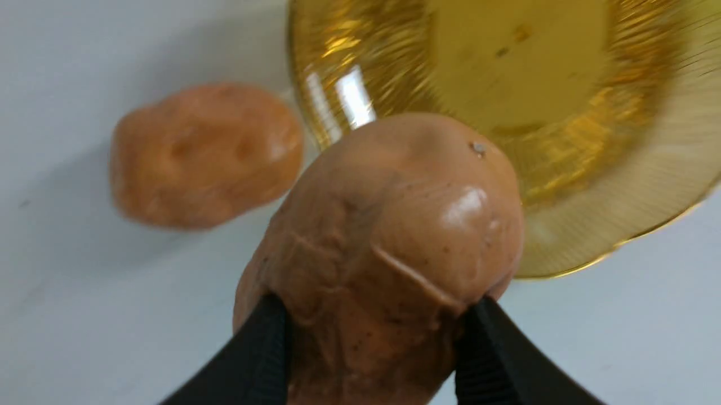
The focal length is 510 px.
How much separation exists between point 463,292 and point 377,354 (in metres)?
0.021

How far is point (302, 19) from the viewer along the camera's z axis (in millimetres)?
251

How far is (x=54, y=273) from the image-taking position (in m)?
0.276

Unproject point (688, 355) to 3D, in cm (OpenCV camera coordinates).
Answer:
(19.2, 8.7, 30.1)

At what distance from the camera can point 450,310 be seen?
0.323ft

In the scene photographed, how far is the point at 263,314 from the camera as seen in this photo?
0.339 feet

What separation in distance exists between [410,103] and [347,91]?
0.106ft

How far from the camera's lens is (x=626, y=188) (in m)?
0.253

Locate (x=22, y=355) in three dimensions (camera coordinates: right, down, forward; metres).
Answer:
(-0.190, 0.082, 0.285)

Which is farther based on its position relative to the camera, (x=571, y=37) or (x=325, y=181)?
(x=571, y=37)

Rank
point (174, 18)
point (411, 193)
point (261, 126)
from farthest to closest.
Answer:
point (174, 18) → point (261, 126) → point (411, 193)

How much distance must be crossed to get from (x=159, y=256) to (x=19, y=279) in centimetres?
7.7

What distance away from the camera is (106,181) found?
266mm

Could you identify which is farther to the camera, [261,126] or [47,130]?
[47,130]

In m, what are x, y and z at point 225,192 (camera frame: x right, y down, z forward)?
(-0.059, -0.007, 0.219)

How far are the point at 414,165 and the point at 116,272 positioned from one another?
231 millimetres

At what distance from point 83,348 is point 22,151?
11.2 cm

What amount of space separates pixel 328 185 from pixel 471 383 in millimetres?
48

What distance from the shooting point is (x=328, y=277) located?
0.320ft

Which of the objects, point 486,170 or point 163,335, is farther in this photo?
point 163,335

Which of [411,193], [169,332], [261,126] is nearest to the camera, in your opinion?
[411,193]

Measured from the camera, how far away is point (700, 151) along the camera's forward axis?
0.253m

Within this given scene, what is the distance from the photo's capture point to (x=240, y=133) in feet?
0.666
